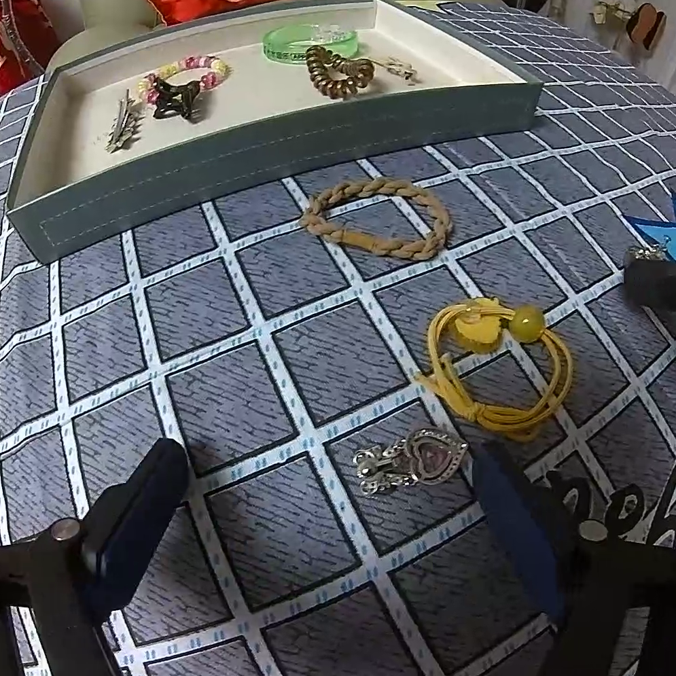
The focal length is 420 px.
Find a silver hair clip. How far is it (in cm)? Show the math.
Pixel: (427, 456)
Edge pixels: (407, 435), (416, 484)
Size in the image = sqrt((416 - 407)^2 + (484 - 435)^2) = 50 px
True size: about 1.5 cm
Distance from the camera = focal length * true size / size in the image = 420 * 1.5 / 50 = 12.6 cm
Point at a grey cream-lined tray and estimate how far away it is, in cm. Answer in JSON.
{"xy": [265, 125], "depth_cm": 15.9}
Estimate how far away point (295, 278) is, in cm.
15.6
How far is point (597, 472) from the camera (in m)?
0.114
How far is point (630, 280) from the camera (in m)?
0.139
